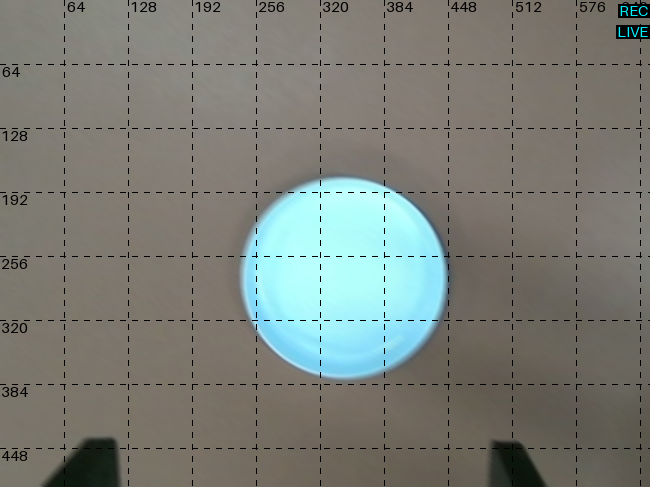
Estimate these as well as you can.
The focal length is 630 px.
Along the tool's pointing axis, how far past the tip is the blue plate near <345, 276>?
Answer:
42.8 centimetres
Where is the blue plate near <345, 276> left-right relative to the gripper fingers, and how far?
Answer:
right: 1.2 centimetres
